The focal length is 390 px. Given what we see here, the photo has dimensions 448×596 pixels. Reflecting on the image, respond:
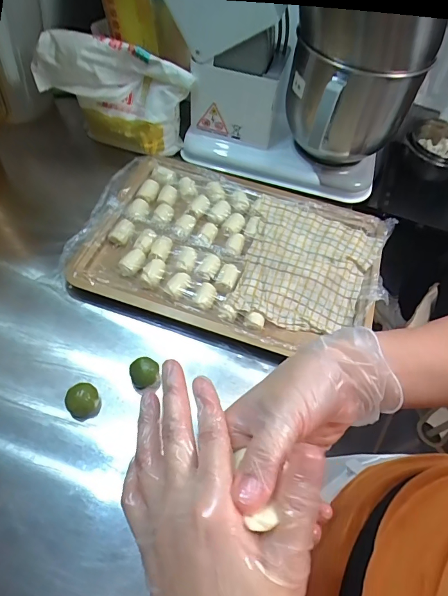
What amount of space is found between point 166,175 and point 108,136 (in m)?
0.195

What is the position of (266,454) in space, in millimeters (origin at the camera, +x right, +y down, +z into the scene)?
(21, 77, 189)

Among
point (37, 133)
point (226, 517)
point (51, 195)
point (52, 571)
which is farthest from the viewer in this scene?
point (51, 195)

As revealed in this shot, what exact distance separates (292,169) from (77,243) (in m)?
0.431

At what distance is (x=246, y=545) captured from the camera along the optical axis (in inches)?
6.77

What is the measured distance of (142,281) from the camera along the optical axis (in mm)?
613

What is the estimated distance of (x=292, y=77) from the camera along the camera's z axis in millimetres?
669

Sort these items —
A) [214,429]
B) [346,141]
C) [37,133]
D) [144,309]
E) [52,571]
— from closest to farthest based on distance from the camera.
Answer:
[214,429]
[52,571]
[144,309]
[346,141]
[37,133]

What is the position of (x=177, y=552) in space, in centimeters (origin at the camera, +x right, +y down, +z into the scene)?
(-2.1, 11.7, 17.7)

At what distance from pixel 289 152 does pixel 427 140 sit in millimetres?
1103

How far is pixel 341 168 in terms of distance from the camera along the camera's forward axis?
0.770 meters

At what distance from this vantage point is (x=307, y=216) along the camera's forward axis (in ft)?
2.353

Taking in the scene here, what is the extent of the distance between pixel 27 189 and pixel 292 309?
0.868 metres

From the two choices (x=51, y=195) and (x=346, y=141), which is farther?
(x=51, y=195)

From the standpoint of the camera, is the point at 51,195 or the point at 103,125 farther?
the point at 51,195

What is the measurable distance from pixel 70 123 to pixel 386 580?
1183mm

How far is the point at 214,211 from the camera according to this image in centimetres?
71.2

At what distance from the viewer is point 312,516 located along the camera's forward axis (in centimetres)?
18.1

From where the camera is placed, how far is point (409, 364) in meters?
0.266

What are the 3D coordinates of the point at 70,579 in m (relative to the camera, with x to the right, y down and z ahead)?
(-0.167, 0.305, 0.417)

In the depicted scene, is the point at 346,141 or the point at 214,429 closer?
the point at 214,429

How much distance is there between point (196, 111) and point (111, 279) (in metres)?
0.417

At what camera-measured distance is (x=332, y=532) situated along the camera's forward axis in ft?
1.096
